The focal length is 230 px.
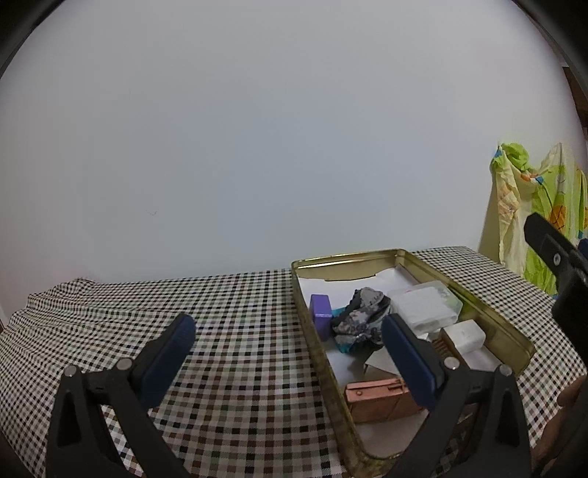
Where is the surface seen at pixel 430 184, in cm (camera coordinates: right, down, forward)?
(29.5, -13.3, 39.0)

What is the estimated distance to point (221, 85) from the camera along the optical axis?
0.907ft

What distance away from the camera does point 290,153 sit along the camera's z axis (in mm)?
333

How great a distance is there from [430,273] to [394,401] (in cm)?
24.1

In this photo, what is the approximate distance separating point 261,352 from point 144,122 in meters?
0.386

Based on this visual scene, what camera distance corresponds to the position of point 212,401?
152 millimetres

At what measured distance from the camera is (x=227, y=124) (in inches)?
11.93

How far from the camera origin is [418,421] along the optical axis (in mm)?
114

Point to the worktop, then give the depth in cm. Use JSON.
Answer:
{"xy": [239, 331], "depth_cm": 24.4}

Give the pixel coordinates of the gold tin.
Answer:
(474,294)

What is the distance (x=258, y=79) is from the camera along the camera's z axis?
0.922ft

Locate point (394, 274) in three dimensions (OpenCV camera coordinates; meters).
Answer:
(0.166, 0.043, 0.328)

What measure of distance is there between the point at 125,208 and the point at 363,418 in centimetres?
44.0

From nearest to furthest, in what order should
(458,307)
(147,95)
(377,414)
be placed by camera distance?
(377,414) < (458,307) < (147,95)

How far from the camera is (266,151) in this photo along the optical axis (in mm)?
327

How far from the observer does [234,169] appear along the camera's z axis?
1.082 ft

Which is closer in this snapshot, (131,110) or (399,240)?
(131,110)

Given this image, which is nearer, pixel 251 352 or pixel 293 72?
pixel 251 352

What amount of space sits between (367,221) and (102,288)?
0.538 metres
